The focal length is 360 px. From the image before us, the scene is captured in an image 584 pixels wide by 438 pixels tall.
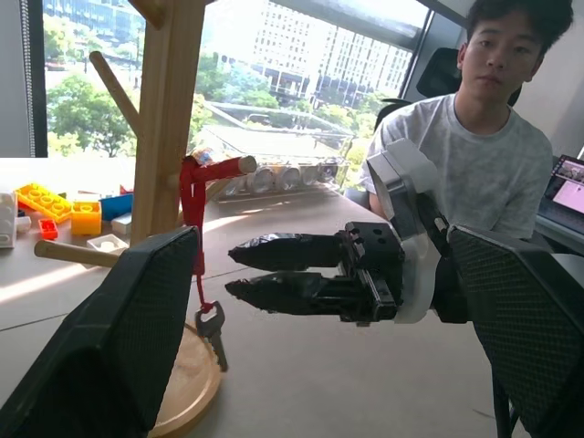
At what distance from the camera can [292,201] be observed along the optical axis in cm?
73.7

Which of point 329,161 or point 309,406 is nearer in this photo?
point 309,406

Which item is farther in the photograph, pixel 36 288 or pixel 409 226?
pixel 36 288

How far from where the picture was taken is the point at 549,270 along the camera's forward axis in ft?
0.227

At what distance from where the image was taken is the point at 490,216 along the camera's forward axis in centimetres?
85.5

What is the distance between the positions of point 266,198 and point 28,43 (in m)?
0.594

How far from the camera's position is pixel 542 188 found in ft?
2.677

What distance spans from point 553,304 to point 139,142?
224 millimetres

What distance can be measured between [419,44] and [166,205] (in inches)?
52.39

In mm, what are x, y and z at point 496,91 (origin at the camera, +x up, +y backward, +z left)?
(275, -754, -433)

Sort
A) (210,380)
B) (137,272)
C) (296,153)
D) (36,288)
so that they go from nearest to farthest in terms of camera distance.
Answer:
(137,272) → (210,380) → (36,288) → (296,153)

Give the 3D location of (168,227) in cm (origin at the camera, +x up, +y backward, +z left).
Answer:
(-0.5, -24.6, 8.6)

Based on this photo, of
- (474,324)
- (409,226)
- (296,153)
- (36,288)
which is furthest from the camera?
(296,153)

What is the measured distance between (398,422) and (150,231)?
0.259m

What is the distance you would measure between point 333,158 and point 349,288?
24.97 inches

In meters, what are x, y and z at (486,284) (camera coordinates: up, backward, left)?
(-0.015, -0.084, -0.046)

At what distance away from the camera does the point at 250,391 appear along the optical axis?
302mm

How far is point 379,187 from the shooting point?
0.237 m

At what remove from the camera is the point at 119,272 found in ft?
0.227

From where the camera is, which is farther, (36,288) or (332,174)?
(332,174)

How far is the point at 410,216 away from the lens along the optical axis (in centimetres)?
21.9

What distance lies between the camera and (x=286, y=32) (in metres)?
1.015
